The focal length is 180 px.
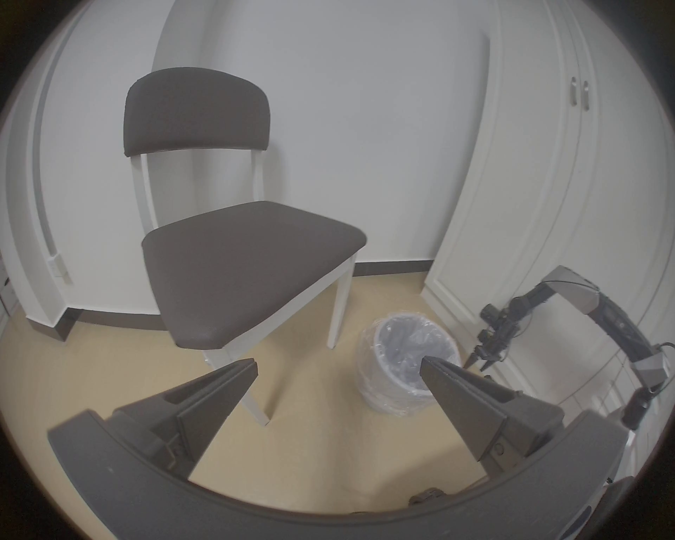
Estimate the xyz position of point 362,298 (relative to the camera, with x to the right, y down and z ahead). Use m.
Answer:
(0.124, 0.138, 0.873)

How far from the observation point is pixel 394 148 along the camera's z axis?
67.8cm

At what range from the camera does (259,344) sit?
1.934 feet

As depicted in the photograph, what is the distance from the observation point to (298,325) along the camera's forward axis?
68.7 centimetres

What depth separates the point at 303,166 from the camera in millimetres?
639

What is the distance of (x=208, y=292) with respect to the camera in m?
0.177

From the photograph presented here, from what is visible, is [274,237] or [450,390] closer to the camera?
[450,390]

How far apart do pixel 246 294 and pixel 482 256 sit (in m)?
0.775

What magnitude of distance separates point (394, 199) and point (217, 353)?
88.4 centimetres

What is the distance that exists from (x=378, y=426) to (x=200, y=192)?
3.265 ft

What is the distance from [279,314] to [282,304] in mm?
47

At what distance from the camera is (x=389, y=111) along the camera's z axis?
1.904 ft

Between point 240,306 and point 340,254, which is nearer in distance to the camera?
point 240,306

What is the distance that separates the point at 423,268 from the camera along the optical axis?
1.159 metres

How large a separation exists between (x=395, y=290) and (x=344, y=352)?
1.626ft

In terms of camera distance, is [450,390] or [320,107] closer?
[450,390]

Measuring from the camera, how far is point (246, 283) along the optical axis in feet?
0.659

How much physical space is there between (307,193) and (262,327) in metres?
0.614

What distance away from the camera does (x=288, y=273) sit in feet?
0.759

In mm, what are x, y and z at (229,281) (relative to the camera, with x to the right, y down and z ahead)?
(-129, 13, 199)

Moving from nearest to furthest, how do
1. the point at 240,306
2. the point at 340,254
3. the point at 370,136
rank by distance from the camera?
the point at 240,306, the point at 340,254, the point at 370,136

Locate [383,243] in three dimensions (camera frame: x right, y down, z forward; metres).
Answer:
(0.247, -0.143, 0.953)

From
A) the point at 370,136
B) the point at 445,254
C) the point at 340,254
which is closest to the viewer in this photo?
the point at 340,254
